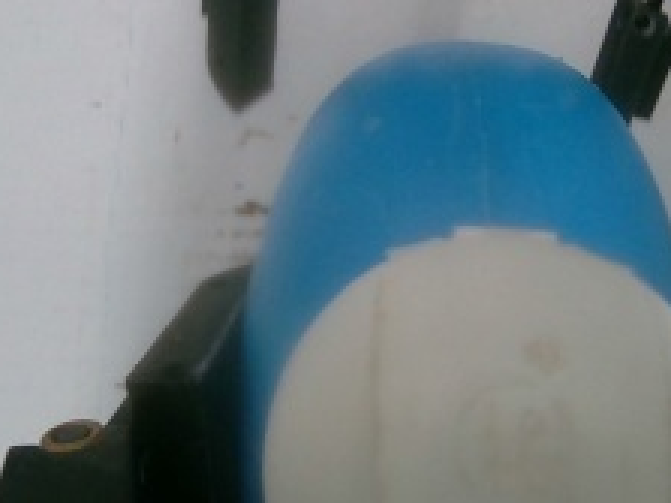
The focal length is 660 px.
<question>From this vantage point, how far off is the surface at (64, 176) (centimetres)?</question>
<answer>30.2 cm</answer>
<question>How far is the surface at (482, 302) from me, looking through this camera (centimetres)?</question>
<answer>6.0 cm</answer>
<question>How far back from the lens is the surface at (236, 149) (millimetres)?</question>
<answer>296 mm</answer>
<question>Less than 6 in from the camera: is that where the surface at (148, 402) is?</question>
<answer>Yep</answer>
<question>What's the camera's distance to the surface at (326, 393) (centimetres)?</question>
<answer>6.0 cm</answer>
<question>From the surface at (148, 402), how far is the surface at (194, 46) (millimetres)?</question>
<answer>256 mm</answer>
